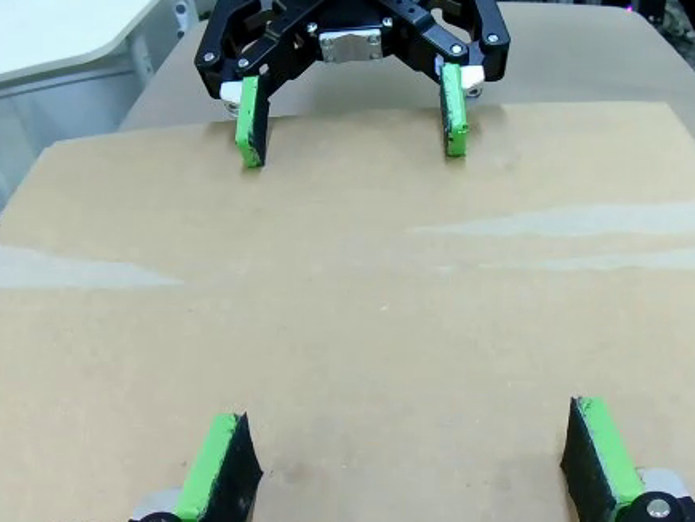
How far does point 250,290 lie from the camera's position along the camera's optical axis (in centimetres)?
20.6

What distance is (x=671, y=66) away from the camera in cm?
54.1

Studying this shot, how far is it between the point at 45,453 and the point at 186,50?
0.589 meters

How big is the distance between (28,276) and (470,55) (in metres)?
0.220

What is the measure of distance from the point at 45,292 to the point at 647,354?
8.83 inches

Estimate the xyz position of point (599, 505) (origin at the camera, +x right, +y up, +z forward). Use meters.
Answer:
(0.053, -0.053, 0.109)

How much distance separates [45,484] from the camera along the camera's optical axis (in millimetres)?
151

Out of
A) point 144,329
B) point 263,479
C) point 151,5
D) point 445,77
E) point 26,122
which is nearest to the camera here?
point 263,479

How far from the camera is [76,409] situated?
172 millimetres

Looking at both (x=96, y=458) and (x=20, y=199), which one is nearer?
(x=96, y=458)

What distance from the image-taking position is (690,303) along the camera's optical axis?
0.591 ft

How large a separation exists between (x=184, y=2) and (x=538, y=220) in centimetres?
157.9

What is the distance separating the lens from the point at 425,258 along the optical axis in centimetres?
21.0

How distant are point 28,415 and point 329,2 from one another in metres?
0.233

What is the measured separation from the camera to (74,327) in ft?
0.653

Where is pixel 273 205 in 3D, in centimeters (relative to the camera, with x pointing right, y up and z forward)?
(-3.1, 2.3, 24.2)

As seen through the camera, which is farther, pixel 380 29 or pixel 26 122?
pixel 26 122

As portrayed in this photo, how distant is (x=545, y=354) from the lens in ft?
0.568

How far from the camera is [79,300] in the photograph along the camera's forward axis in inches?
8.23

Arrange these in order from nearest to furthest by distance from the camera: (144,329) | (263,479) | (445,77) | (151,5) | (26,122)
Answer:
(263,479), (144,329), (445,77), (151,5), (26,122)

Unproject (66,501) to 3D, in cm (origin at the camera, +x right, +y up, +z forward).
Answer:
(-8.3, -7.1, 14.7)

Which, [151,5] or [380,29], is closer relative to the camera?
[380,29]

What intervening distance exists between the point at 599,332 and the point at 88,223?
21.4 centimetres
